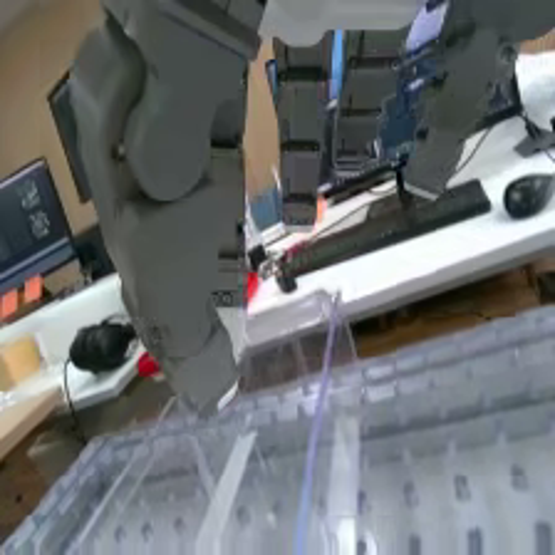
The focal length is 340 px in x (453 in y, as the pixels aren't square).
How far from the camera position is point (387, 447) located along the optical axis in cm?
21.2

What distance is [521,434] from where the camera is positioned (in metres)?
0.182

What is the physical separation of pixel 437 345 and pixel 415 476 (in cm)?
9.0

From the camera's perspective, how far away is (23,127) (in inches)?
111.10

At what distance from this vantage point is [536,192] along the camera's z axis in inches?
20.42

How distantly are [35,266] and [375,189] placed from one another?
1.268 metres

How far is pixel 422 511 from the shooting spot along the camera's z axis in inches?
6.87

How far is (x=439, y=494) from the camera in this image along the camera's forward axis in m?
0.178

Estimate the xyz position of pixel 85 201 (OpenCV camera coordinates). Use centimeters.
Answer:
(-77.7, -22.3, 133.9)

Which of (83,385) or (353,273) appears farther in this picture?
(83,385)

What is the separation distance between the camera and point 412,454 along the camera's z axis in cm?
20.1

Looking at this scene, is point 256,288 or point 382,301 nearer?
point 382,301

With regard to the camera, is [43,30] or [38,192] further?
[43,30]

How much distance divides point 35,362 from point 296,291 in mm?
941

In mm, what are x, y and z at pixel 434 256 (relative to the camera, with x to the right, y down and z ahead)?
(251, -24, 553)

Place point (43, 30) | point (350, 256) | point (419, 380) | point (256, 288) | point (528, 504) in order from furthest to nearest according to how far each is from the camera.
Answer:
point (43, 30) → point (256, 288) → point (350, 256) → point (419, 380) → point (528, 504)

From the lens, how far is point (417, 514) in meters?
0.174

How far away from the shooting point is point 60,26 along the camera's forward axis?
8.370 feet

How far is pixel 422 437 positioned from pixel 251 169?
2.445 metres

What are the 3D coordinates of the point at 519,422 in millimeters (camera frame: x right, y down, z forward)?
(132, 61, 187)

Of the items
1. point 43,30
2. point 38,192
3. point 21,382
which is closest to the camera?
point 21,382

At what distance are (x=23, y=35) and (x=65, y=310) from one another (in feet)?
8.322

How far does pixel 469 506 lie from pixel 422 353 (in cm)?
10.0
